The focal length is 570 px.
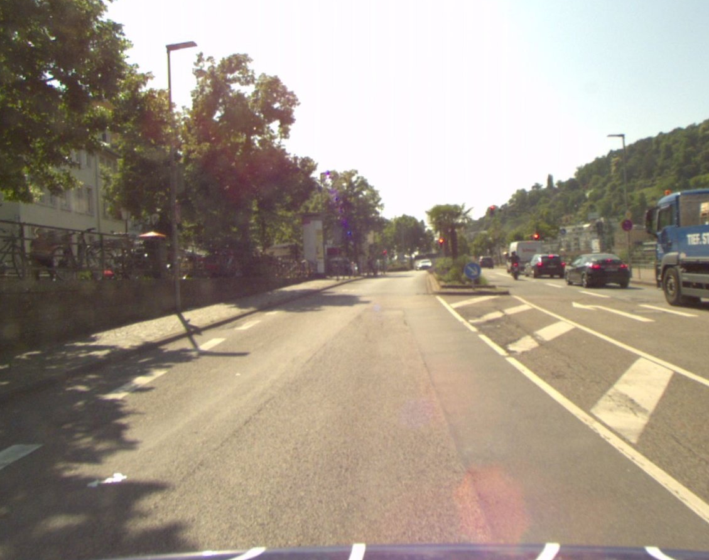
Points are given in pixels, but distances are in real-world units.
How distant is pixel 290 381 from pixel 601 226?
41899mm

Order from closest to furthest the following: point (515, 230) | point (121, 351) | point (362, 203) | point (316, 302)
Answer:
point (121, 351)
point (316, 302)
point (362, 203)
point (515, 230)

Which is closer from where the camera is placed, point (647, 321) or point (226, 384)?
point (226, 384)

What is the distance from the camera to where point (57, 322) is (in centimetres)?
1045

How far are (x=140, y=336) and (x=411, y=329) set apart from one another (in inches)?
221

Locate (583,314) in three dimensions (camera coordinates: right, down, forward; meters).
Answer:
(5.84, 0.86, 14.53)

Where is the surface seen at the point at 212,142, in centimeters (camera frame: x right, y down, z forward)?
(-593, -580, 2386)

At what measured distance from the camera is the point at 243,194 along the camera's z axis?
22098mm

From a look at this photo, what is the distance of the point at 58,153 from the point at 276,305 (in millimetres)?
8194

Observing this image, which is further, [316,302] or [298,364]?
[316,302]

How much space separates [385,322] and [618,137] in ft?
67.5

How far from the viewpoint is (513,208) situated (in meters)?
51.8

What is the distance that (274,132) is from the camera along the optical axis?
26.0 metres

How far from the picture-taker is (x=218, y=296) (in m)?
18.5

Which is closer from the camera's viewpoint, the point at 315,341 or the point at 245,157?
the point at 315,341

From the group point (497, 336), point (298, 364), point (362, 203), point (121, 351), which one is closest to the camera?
point (298, 364)

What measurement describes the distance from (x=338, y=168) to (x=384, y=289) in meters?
26.2

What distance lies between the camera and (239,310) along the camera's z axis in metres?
16.5

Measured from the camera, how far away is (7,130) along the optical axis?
10.6 meters

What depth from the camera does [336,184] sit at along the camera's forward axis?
46.0 meters

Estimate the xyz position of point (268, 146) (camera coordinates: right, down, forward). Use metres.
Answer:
(-3.81, -5.95, 25.26)

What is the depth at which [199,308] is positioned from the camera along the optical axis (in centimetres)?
1687

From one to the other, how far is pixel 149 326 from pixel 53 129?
4.56 metres
